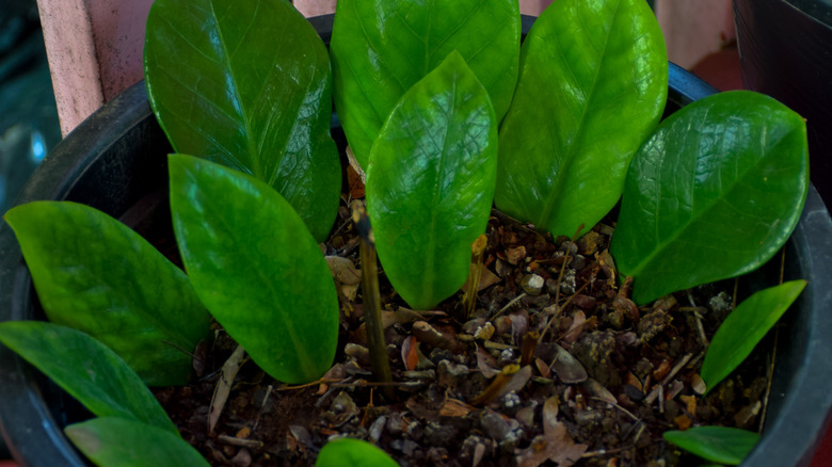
The wood chip seen at x=224, y=386 is how far from the plant stem seen at x=371, y=300? I need it in millimeters. Answer in JSON. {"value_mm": 73}
The spot at pixel x=227, y=128 is how far from the spot at pixel x=444, y=232? I need it in millimeters. Answer in JSON. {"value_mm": 79}
The spot at pixel x=424, y=97 is how far from the green leaf seen at x=433, y=182? I need it in millimeters. Answer in JSON. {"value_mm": 25}
Tell me the distance between the camera and the green leaf seen at x=433, y=182. I need it in millimeters. Answer in JSON. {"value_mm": 369}
